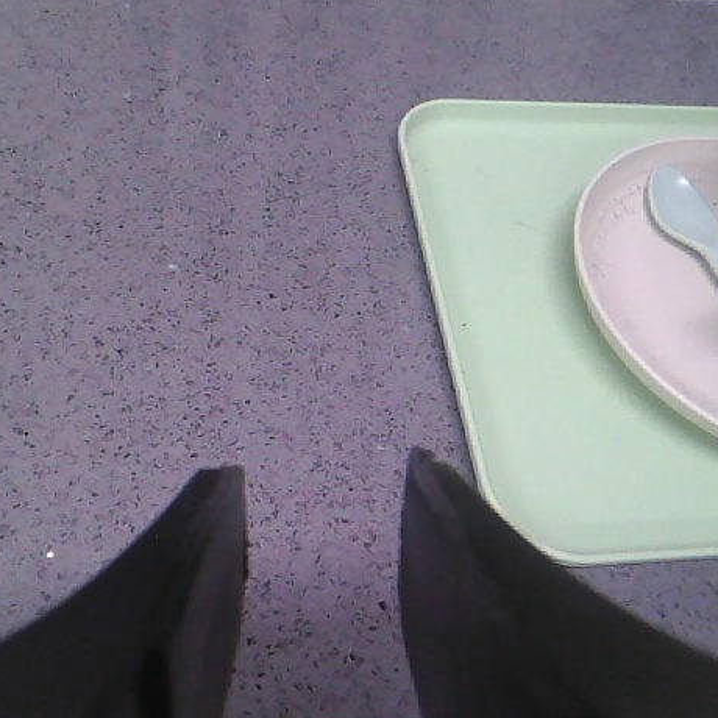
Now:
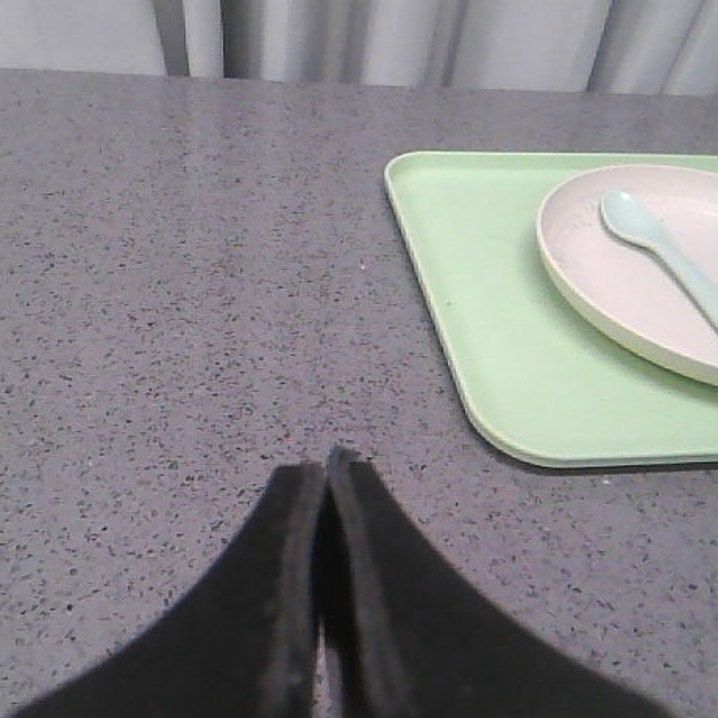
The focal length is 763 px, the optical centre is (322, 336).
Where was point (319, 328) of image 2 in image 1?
[315, 357]
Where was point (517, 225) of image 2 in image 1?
[549, 207]
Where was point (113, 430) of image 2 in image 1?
[76, 507]
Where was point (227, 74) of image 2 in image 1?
out of view
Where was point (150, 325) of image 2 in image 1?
[120, 353]
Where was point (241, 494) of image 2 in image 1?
hidden
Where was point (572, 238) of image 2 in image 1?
[610, 230]
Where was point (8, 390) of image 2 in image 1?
out of view
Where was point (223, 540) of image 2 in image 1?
hidden
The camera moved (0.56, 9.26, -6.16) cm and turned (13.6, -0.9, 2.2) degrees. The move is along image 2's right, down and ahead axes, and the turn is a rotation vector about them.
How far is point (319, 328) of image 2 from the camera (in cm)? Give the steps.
Match in image 1: (315, 357)
Lens distortion: small
Without the rotation = (315, 357) rotated by (-13.6, 0.9, -2.2) degrees = (331, 543)
Parallax in y = 543 − 328 = 215 px
Pixels from centre = 543 − 336 = 207 px
Depth = (focal length × move down − pixels from centre × move ahead) ÷ parallax = (763 × 9.26 − 207 × (-6.16)) ÷ 215 = (7065.38 − (-1275.12)) ÷ 215 = 8340.5 ÷ 215 = 38.8 cm
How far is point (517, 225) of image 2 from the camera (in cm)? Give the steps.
Match in image 1: (549, 207)
Lens distortion: small
Without the rotation = (549, 207) rotated by (-13.6, 0.9, -2.2) degrees = (558, 380)
Parallax in y = 380 − 225 = 155 px
Pixels from centre = 380 − 336 = 44 px
Depth = (focal length × move down − pixels from centre × move ahead) ÷ parallax = (763 × 9.26 − 44 × (-6.16)) ÷ 155 = (7065.38 − (-271.04)) ÷ 155 = 7336.42 ÷ 155 = 47.3 cm
